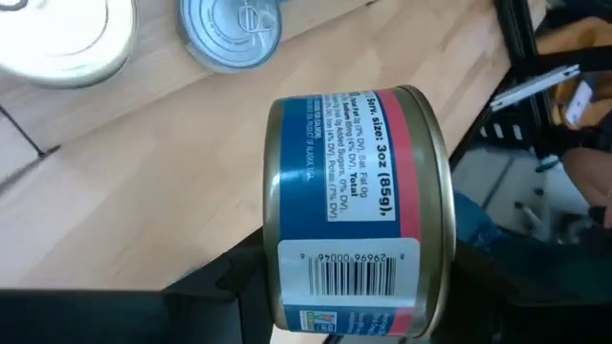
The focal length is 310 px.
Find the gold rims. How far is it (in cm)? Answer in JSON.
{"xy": [442, 277], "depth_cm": 7.1}
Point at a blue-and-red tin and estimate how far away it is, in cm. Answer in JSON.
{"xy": [349, 200], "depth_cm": 7.2}
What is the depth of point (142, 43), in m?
0.244
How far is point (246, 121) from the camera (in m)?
0.352
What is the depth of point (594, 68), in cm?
55.3
